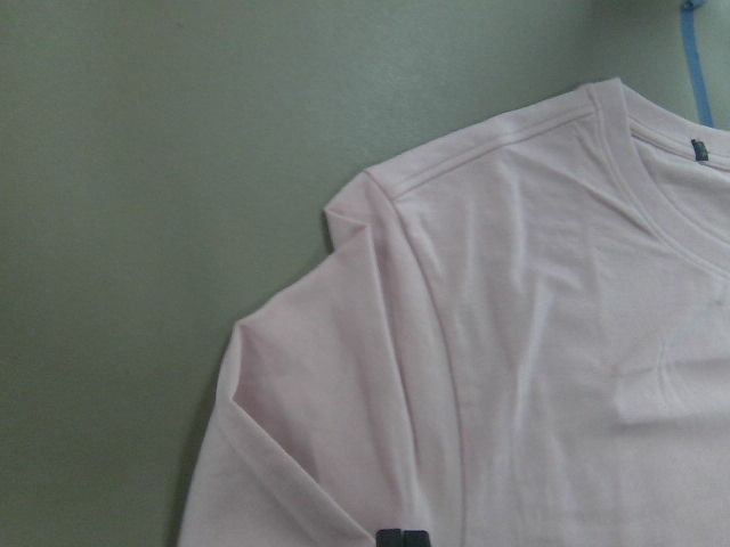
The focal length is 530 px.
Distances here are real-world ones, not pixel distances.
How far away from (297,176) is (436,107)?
7.5 cm

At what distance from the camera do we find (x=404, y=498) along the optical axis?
0.194m

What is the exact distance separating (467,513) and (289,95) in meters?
0.179

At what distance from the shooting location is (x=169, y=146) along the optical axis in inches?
7.80

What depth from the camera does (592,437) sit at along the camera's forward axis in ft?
0.741

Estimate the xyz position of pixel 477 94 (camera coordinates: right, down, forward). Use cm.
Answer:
(5.2, -8.6, 24.9)

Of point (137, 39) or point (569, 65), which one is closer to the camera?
point (137, 39)

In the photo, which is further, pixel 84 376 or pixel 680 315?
pixel 680 315

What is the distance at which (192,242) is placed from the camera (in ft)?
0.633

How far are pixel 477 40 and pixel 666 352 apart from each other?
6.83 inches

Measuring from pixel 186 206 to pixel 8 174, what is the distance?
58mm

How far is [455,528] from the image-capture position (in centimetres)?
19.8

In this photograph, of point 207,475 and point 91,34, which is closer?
point 207,475

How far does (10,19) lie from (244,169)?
3.83 inches

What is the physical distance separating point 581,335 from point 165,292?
0.174 metres

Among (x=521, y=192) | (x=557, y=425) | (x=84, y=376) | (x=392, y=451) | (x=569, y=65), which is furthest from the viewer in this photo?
(x=569, y=65)

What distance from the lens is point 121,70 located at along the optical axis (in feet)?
0.652

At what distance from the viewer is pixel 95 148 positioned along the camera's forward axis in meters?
0.190

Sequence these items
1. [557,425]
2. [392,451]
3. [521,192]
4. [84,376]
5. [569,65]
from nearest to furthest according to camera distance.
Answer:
[84,376]
[392,451]
[557,425]
[521,192]
[569,65]

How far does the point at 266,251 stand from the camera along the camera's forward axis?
20.1 cm

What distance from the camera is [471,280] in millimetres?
224

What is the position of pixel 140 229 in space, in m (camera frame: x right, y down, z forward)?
(-0.080, -0.017, 0.188)

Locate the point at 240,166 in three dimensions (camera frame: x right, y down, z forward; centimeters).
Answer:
(-4.8, -4.2, 20.5)
